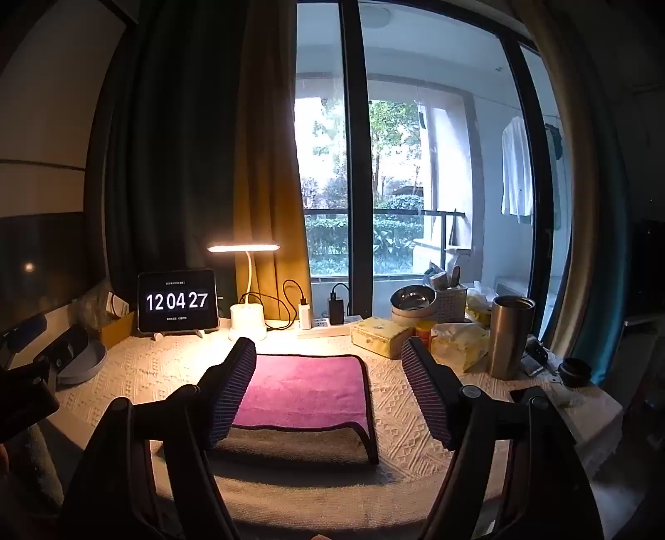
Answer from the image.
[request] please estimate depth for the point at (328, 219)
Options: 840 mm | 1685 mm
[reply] 840 mm
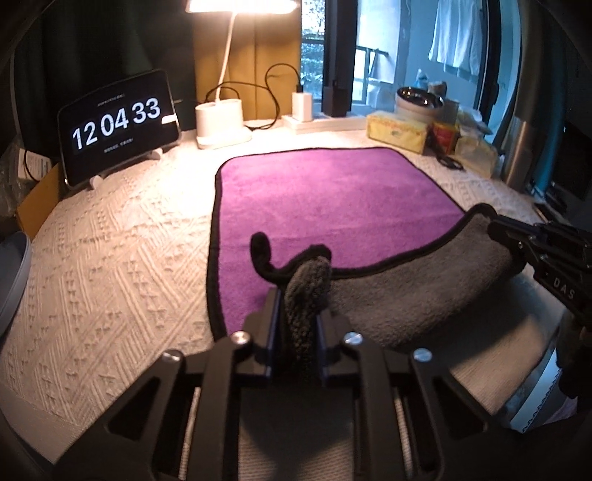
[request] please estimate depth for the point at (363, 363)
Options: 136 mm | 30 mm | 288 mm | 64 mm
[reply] 64 mm
